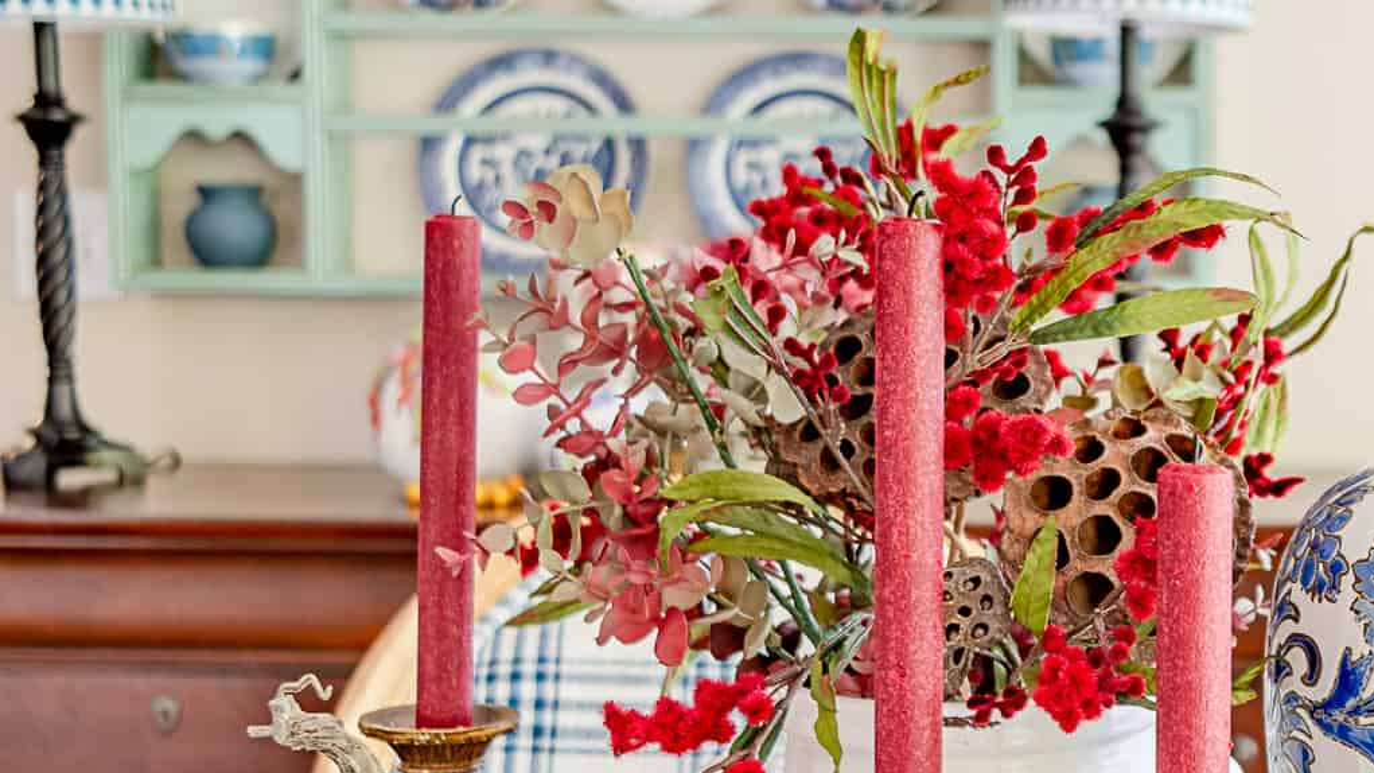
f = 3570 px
Operator: i need the depth for the floral arrangement
[A] 0.79 m
[B] 1.41 m
Robot: [B]
Operator: what is distance of the surface at (x=970, y=587) to the camera
[A] 9.97 m
[B] 5.20 m
[C] 2.71 m
[D] 1.41 m
Robot: [D]
Operator: If I'm looking through this camera, how far away is the surface at (x=1012, y=598)?
[A] 2.86 m
[B] 5.88 m
[C] 1.39 m
[D] 0.68 m
Robot: [C]
Operator: Please determine how far apart the surface at (x=1032, y=473) and the floral arrangement at (x=790, y=438) are.
[A] 0.10 m
[B] 0.06 m
Robot: [A]
Operator: How far is the surface at (x=1032, y=473) from where the picture was taken?
[A] 2.13 m
[B] 1.40 m
[C] 0.92 m
Robot: [B]
Operator: please estimate depth for the surface at (x=1310, y=687)
[A] 0.93 m
[B] 1.96 m
[C] 1.35 m
[D] 2.84 m
Robot: [C]
